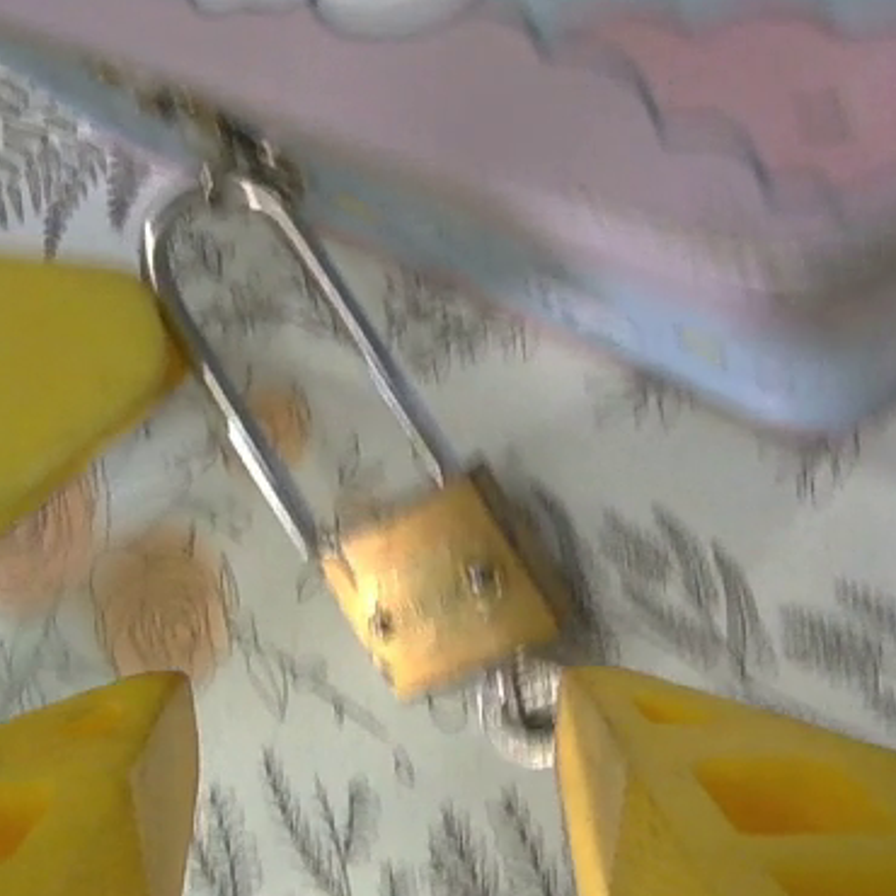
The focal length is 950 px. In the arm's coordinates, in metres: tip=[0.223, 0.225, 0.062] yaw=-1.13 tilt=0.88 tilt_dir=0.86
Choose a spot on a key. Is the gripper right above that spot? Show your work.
Key: pixel (514, 703)
Spot straight below the gripper: (534, 704)
Offset right in the image ≈ -0.003 m
Offset up in the image ≈ 0.000 m
Image right, in the arm's axes = (cos(yaw), sin(yaw)) = (cos(-1.13), sin(-1.13)) = (0.427, -0.904)
Image up, in the arm's axes = (-sin(yaw), cos(yaw)) = (0.904, 0.427)
Move = offset right · image right + offset up · image up = -0.003 · (0.427, -0.904) + 0.000 · (0.904, 0.427) = (-0.001, 0.003) m
Target = tip + move = (0.223, 0.225) + (-0.001, 0.003) = (0.222, 0.228) m
Distance to move = √((-0.001)² + 0.003²) = 0.003 m
Lined up (within 0.02 m)? 0.003 < 0.02, so yes
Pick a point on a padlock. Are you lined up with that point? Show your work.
Padlock: pixel (432, 587)
Spot straight below the gripper: (534, 704)
Offset right in the image ≈ -0.009 m
Offset up in the image ≈ 0.016 m
Image right, in the arm's axes = (cos(yaw), sin(yaw)) = (cos(-1.13), sin(-1.13)) = (0.427, -0.904)
Image up, in the arm's axes = (-sin(yaw), cos(yaw)) = (0.904, 0.427)
Move = offset right · image right + offset up · image up = -0.009 · (0.427, -0.904) + 0.016 · (0.904, 0.427) = (0.011, 0.015) m
Target = tip + move = (0.223, 0.225) + (0.011, 0.015) = (0.234, 0.240) m
Distance to move = √(0.011² + 0.015²) = 0.019 m
Lined up (within 0.02 m)? 0.019 < 0.02, so yes
